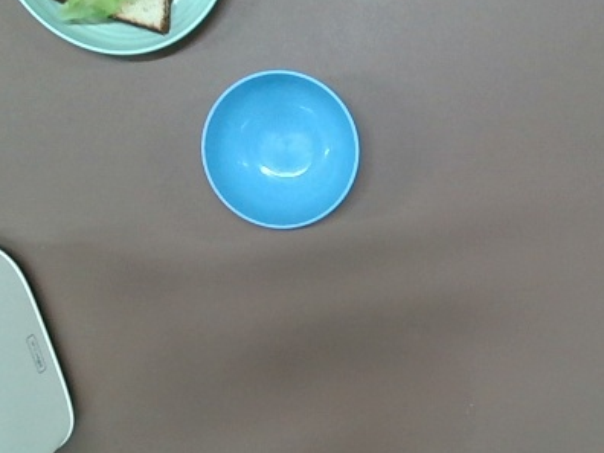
Does the photo show a paler blue bowl? True or false? Answer: True.
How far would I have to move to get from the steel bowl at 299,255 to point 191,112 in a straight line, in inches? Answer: There isn't a steel bowl in this view.
Next, the distance between point 412,67 and point 173,115. (in inches) Answer: 8.9 inches.
